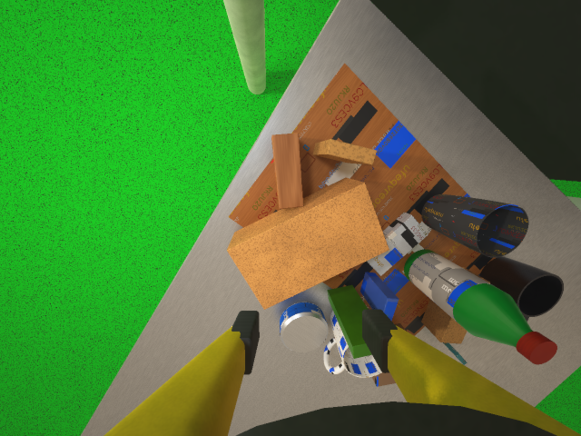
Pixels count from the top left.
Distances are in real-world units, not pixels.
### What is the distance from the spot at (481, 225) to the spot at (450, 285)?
10.9 centimetres.

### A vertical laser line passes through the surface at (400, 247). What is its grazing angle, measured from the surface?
90°.

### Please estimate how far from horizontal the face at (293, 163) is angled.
0°.

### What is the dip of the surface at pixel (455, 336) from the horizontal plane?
0°.

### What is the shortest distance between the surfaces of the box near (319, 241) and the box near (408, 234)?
1.8 centimetres.

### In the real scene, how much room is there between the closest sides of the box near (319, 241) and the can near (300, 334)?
6.4 centimetres.

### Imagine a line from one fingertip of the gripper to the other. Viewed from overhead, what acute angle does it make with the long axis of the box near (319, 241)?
25°.

